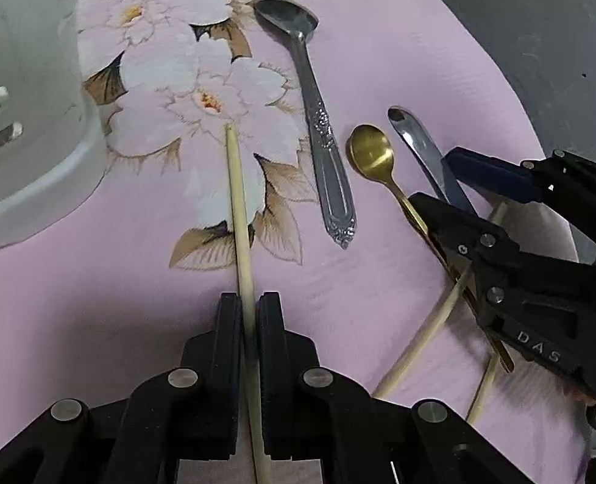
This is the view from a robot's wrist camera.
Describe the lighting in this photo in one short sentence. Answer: The lighting is soft and rather dim, with darker shading toward the bottom.
Say the depth of the pink floral tablecloth @ <11, 347>. I need it in millimeters. Answer: About 94 mm.
Can you tell how far the ornate silver spoon @ <319, 122> is from the camera? I need it in millimeters. Answer: About 173 mm.
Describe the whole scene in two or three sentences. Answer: Black gripper jaws reach in from the bottom around a thin, pale stick on a pink cloth with white flowers and brown leaves. Silver and gold spoons and more pale sticks lie nearby, with another black mechanical part over some of them on the right. Part of a whitish, translucent container is at the upper left.
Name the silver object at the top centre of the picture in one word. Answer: Spoon
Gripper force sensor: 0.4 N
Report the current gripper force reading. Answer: 0.4 N
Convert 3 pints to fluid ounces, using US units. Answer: 48 US fluid ounces
